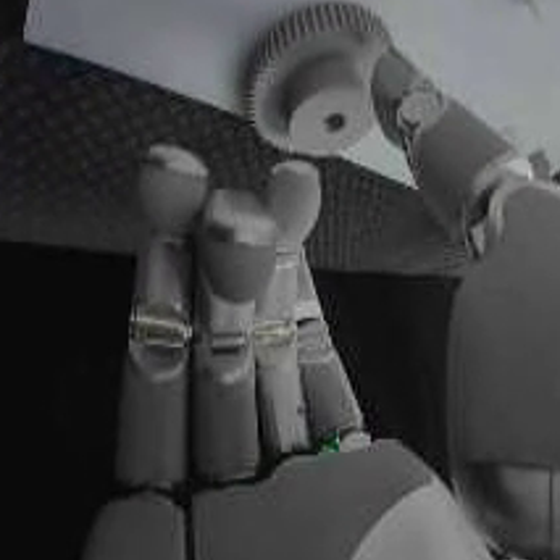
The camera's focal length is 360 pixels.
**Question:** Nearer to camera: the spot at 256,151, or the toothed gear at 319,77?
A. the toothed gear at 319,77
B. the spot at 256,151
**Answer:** A. the toothed gear at 319,77

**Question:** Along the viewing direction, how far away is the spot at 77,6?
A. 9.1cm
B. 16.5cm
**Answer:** A. 9.1cm

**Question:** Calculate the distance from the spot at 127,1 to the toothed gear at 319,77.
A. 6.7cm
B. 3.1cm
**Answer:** A. 6.7cm

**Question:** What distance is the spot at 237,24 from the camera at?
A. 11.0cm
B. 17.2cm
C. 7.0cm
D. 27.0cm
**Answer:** A. 11.0cm

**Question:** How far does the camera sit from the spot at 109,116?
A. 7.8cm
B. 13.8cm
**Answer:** B. 13.8cm

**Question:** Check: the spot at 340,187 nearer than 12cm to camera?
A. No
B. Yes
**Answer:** A. No

